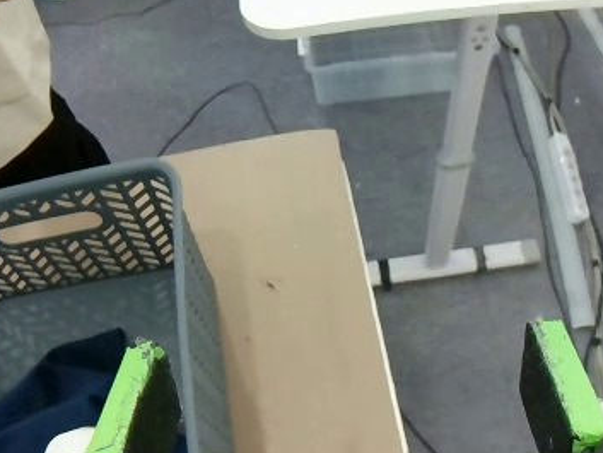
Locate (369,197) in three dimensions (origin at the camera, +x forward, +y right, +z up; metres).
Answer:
(1.537, 0.168, 0.072)

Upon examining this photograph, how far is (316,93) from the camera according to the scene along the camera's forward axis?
1.695 metres

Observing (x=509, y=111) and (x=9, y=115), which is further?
(x=509, y=111)

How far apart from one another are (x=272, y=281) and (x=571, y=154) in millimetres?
1248

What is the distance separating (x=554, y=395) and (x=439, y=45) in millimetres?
1646

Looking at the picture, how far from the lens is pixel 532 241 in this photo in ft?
4.631

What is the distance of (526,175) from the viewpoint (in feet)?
4.984

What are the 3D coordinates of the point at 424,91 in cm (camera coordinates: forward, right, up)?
(167.8, 33.8, 37.5)

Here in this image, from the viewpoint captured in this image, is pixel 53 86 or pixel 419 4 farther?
pixel 53 86

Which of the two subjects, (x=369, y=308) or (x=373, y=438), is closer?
(x=373, y=438)

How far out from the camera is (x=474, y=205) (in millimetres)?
1491

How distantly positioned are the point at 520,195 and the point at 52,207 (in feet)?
4.289

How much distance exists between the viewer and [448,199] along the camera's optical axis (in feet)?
3.690

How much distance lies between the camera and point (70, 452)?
0.104m

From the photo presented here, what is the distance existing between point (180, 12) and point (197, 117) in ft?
1.563

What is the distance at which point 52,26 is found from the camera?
2.023 m

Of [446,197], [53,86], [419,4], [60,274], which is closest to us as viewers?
[60,274]

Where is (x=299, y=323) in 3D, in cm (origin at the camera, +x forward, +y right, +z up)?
(44.8, -0.2, -7.0)

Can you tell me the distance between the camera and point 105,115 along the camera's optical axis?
1772mm

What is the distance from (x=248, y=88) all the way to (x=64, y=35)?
0.762m

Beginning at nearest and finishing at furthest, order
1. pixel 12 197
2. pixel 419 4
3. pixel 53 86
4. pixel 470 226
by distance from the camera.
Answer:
pixel 12 197
pixel 419 4
pixel 470 226
pixel 53 86

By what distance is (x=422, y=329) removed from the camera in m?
1.347

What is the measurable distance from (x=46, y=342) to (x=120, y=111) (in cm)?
142.0
